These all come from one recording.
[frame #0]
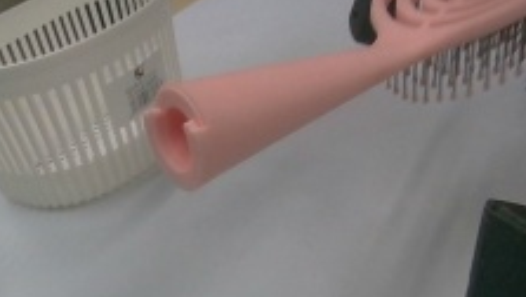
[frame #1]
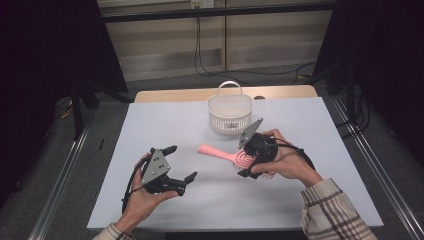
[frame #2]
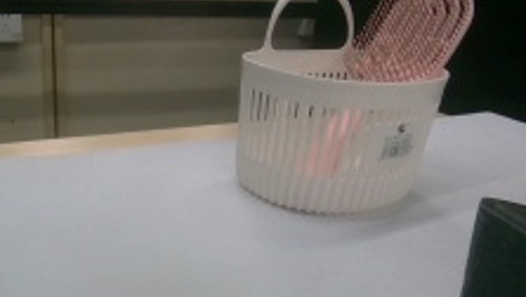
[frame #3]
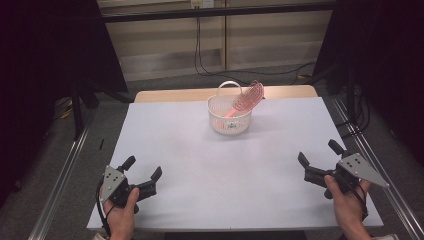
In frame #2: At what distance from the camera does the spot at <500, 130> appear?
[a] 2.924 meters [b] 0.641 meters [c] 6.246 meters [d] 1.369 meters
b

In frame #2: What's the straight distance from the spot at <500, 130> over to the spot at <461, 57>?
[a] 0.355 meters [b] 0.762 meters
b

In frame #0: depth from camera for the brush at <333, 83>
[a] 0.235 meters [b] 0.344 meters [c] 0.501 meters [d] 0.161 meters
d

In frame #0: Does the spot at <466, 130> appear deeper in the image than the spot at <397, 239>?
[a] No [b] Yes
b

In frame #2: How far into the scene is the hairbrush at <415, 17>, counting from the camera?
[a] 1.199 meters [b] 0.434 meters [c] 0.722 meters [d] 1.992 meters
b

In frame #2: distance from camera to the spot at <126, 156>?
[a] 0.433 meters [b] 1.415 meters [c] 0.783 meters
a

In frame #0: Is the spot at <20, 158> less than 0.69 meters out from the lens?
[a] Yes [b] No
a

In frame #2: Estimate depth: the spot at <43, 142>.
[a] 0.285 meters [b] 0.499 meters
b

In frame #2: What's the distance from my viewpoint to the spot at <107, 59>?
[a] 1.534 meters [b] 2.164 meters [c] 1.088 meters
a

